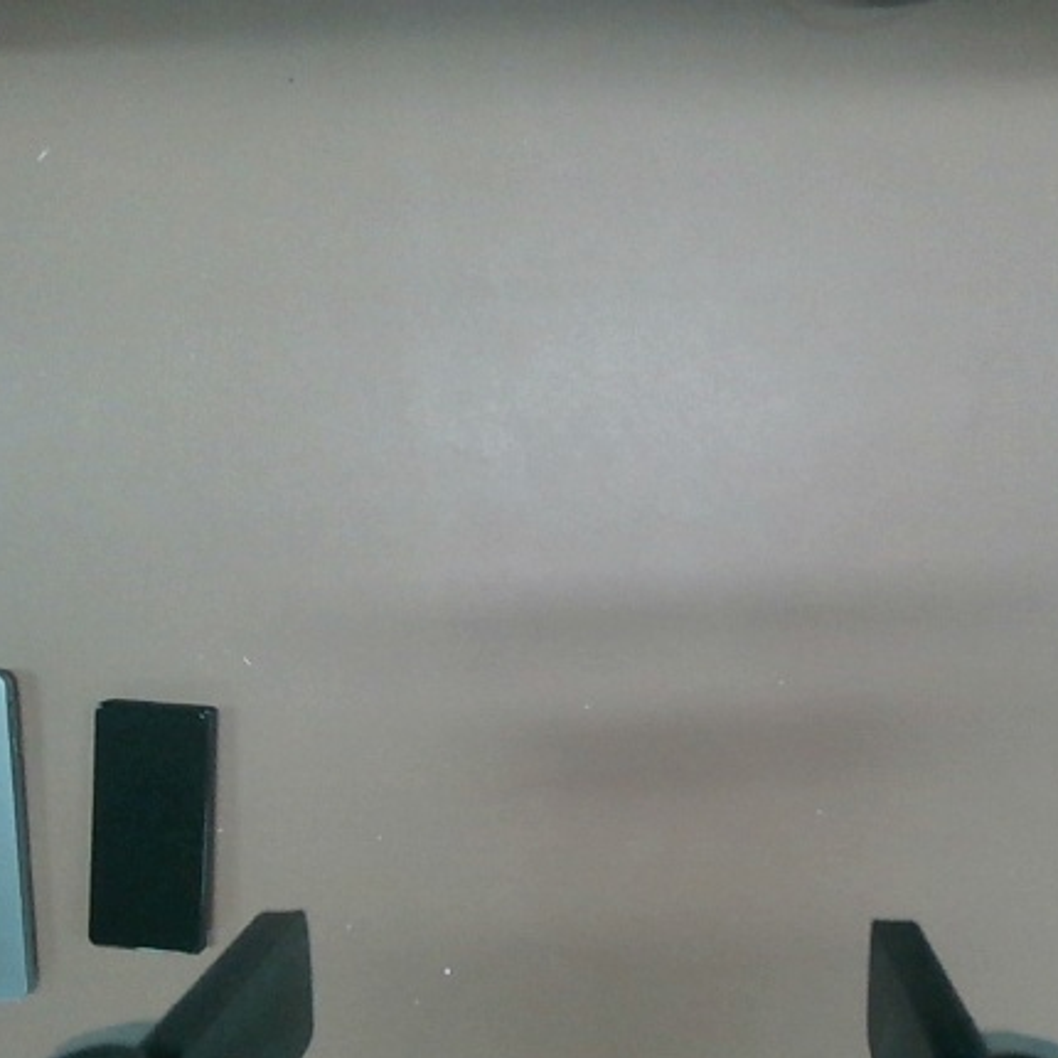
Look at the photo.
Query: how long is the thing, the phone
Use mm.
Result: 158 millimetres
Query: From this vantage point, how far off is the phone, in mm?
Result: 585 millimetres
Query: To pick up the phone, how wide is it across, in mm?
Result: 75 millimetres
